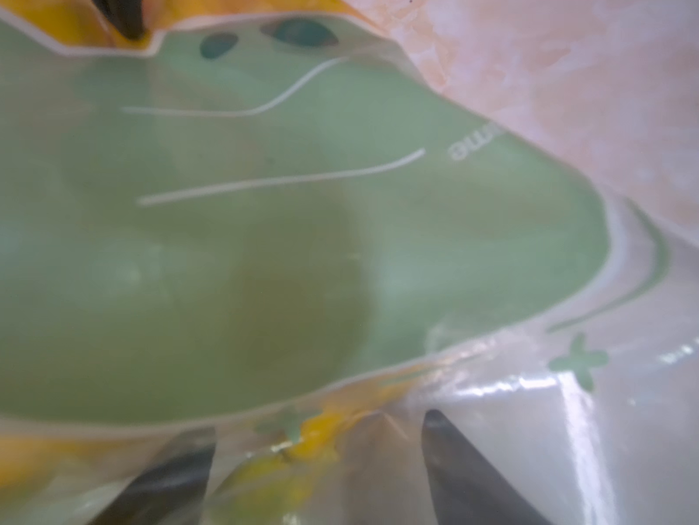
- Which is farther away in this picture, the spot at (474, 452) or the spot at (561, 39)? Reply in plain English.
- That's the spot at (561, 39).
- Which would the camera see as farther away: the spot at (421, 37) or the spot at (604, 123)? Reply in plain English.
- The spot at (421, 37), it's more distant.
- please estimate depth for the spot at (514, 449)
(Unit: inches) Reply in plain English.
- Estimated at 4.2in.
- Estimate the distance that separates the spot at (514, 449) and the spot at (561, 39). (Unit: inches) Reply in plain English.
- I'd say 6.8in.
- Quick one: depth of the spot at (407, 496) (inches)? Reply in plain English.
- Around 4.1in.
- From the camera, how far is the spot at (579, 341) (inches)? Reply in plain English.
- 4.5in from the camera.
